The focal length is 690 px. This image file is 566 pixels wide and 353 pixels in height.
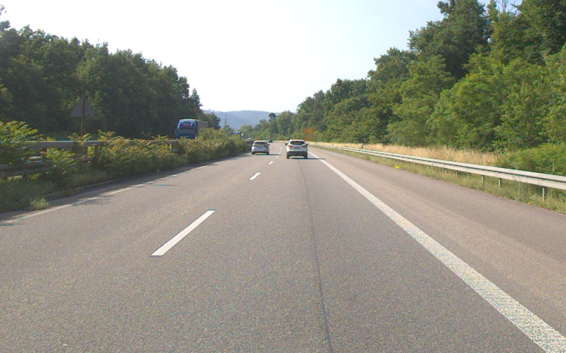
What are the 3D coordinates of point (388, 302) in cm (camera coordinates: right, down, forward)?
(102, 116, 674)

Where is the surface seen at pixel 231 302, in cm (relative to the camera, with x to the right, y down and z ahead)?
(-49, 115, 673)

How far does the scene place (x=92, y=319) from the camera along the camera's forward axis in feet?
20.0

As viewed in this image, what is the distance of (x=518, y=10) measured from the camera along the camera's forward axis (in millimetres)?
61370

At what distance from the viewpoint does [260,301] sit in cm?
677

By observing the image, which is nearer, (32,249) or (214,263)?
(214,263)

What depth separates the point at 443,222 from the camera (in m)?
13.5

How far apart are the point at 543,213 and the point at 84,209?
10137 mm

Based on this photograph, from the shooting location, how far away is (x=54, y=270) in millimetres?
8297

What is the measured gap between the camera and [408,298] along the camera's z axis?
6920 mm

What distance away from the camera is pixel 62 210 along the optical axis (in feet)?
50.0

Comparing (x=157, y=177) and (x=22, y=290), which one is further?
(x=157, y=177)

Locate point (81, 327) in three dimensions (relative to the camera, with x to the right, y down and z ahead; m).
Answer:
(-1.66, 1.19, 5.87)

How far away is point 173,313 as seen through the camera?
20.5ft

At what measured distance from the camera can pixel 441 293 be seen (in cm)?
716

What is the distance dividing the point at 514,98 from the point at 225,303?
128 feet

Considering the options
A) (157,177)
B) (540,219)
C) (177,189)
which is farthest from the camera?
(157,177)

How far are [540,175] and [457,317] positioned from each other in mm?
13117

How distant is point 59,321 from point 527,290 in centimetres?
467

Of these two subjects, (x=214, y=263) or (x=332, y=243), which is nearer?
(x=214, y=263)

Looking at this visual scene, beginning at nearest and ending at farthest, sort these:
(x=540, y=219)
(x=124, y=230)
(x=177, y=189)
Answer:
(x=124, y=230)
(x=540, y=219)
(x=177, y=189)

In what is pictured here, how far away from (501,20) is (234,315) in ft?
202

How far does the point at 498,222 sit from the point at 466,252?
4.05 meters
